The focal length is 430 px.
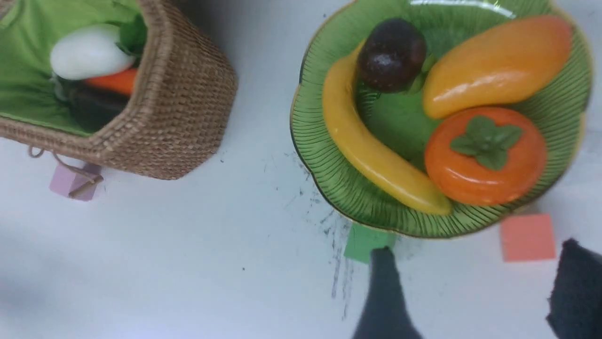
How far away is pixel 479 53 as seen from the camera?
34.2 centimetres

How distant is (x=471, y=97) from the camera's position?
0.344m

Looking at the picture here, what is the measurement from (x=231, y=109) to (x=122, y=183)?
0.176 m

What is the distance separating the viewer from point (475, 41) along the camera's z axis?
1.156 feet

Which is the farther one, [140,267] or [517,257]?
[140,267]

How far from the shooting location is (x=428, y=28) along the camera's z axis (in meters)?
0.407

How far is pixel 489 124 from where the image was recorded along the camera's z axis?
1.067 feet

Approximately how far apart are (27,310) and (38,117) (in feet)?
0.845

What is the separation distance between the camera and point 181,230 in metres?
0.494

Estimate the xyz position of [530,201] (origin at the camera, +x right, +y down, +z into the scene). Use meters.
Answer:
(0.171, 0.019, 0.332)

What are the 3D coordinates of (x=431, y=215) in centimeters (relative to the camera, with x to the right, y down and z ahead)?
(10.6, 3.3, 37.3)

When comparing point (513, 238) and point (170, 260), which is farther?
point (170, 260)

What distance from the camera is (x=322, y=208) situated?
0.433m

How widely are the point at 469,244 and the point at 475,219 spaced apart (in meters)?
0.034

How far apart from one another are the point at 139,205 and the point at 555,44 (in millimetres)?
463

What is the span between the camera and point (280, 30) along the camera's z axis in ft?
1.615

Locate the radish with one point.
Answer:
[92,52]

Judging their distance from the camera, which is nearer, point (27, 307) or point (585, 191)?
point (585, 191)
